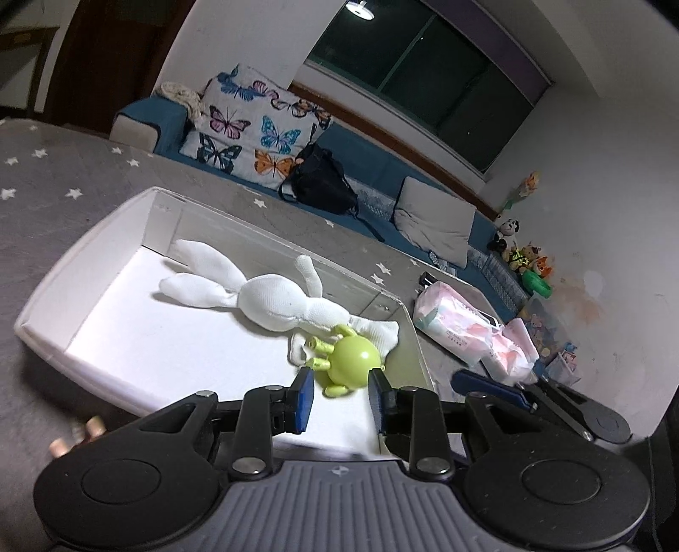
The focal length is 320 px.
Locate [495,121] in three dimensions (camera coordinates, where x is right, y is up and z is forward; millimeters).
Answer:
(1482, 1726, 2444)

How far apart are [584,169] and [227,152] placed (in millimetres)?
2543

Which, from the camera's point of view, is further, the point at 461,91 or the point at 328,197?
the point at 461,91

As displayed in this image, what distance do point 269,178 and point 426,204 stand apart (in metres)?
1.040

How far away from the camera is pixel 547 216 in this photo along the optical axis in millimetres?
2090

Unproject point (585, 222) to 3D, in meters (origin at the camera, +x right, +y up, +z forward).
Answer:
(1.800, 0.571, 1.780)

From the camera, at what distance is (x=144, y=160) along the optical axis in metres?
0.389

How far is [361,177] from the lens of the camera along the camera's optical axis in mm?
1829

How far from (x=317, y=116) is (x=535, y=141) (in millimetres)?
2181

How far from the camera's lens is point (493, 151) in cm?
266.4

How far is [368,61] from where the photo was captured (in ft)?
6.514

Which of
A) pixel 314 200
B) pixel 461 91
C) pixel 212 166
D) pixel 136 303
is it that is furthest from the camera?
pixel 461 91

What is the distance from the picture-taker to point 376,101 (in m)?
2.067

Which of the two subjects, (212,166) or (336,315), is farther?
(212,166)

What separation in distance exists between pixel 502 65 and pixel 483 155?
3.202ft

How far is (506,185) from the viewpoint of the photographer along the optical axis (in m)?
2.532

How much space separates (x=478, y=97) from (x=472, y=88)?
0.110m

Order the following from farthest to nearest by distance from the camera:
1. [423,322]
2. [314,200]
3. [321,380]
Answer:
[314,200] > [423,322] > [321,380]

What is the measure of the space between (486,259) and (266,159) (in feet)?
5.874

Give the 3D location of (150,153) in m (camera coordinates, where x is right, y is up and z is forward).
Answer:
(-0.316, 0.241, 0.413)

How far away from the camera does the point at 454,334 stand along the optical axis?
0.434m

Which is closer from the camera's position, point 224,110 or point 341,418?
point 341,418

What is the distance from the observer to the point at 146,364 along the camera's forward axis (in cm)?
19.8
